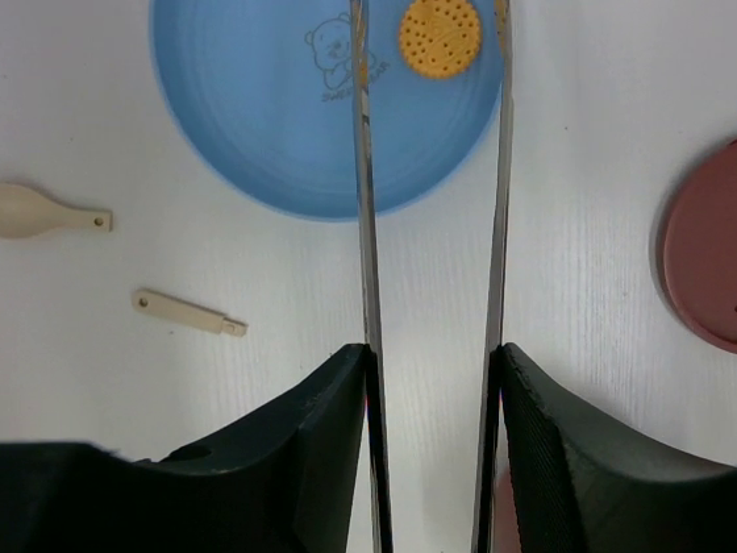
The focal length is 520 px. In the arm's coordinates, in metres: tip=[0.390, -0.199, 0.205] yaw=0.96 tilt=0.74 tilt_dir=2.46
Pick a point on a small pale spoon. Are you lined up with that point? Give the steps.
Small pale spoon: at (29, 213)
Going straight down, the gripper lands at: (415, 283)
Offset right in the image ≈ -0.236 m
Offset up in the image ≈ 0.048 m
Image right, in the arm's axes = (cos(yaw), sin(yaw)) = (cos(0.96), sin(0.96)) = (0.574, 0.819)
Image up, in the arm's axes = (-sin(yaw), cos(yaw)) = (-0.819, 0.574)
Move = offset right * image right + offset up * image up = -0.236 * (0.574, 0.819) + 0.048 * (-0.819, 0.574) = (-0.175, -0.166) m
New position = tip + move = (0.390, -0.199) + (-0.175, -0.166) = (0.215, -0.365) m
Length of the move = sqrt((-0.175)^2 + (-0.166)^2) = 0.241 m
Lined up (within 0.02 m)? 0.241 >= 0.02, so no
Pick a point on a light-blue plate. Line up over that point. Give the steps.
Light-blue plate: at (252, 46)
Going straight down, the gripper lands at: (415, 283)
Offset right in the image ≈ -0.095 m
Offset up in the image ≈ 0.143 m
Image right, in the arm's axes = (cos(yaw), sin(yaw)) = (cos(0.96), sin(0.96)) = (0.574, 0.819)
Image up, in the arm's axes = (-sin(yaw), cos(yaw)) = (-0.819, 0.574)
Move = offset right * image right + offset up * image up = -0.095 * (0.574, 0.819) + 0.143 * (-0.819, 0.574) = (-0.172, 0.004) m
New position = tip + move = (0.390, -0.199) + (-0.172, 0.004) = (0.218, -0.195) m
Length of the move = sqrt((-0.172)^2 + 0.004^2) = 0.172 m
Lined up before the move (within 0.02 m)? 0.172 >= 0.02, so no
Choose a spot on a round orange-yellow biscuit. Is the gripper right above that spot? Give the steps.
Round orange-yellow biscuit: at (441, 25)
Going straight down, the gripper lands at: (415, 283)
Offset right in the image ≈ 0.016 m
Offset up in the image ≈ 0.152 m
Image right, in the arm's axes = (cos(yaw), sin(yaw)) = (cos(0.96), sin(0.96)) = (0.574, 0.819)
Image up, in the arm's axes = (-sin(yaw), cos(yaw)) = (-0.819, 0.574)
Move = offset right * image right + offset up * image up = 0.016 * (0.574, 0.819) + 0.152 * (-0.819, 0.574) = (-0.115, 0.100) m
New position = tip + move = (0.390, -0.199) + (-0.115, 0.100) = (0.275, -0.099) m
Length of the move = sqrt((-0.115)^2 + 0.100^2) = 0.152 m
Lined up (within 0.02 m)? 0.152 >= 0.02, so no
